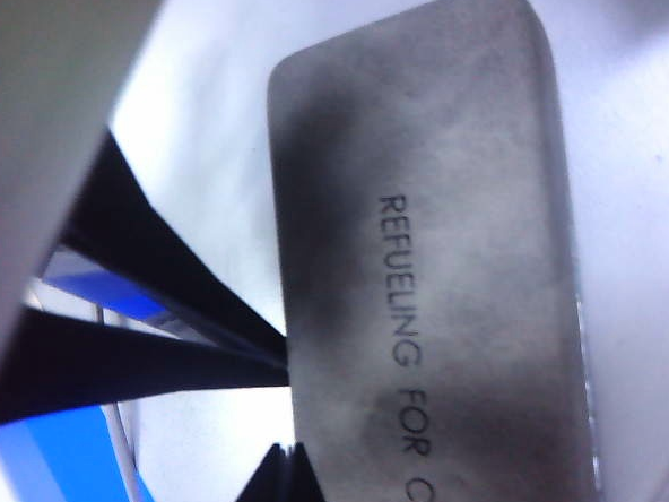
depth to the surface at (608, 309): 121 millimeters
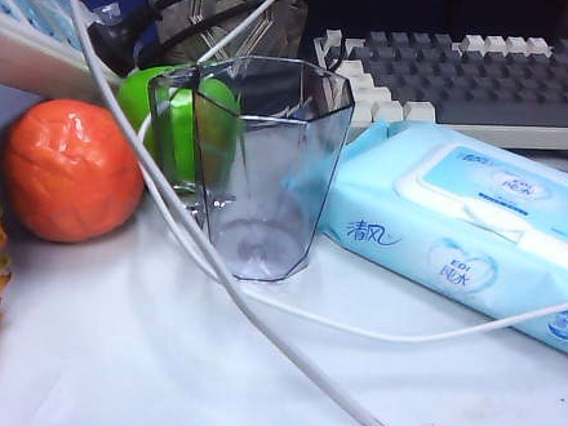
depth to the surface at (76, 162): 296 millimeters
